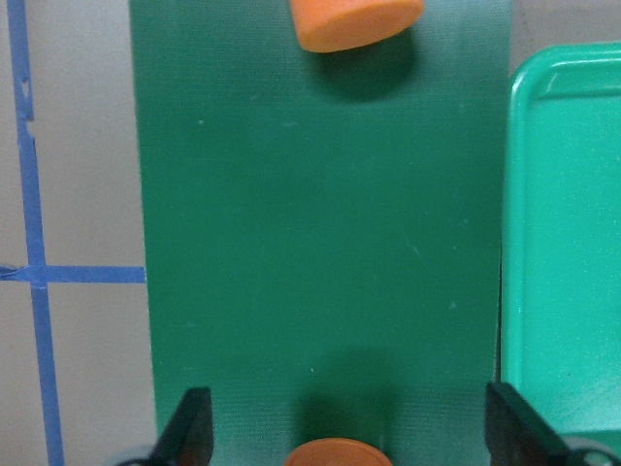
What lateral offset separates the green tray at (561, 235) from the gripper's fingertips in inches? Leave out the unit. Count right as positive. 5.1
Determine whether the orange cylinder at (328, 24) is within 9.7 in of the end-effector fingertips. Yes.
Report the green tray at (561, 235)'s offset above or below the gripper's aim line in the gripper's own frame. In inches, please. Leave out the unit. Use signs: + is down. -1.8
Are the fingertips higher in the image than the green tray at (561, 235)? No.
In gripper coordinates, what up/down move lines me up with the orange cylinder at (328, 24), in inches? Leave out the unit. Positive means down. -5.1
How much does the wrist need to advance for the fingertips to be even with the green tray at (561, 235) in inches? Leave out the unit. 4.0
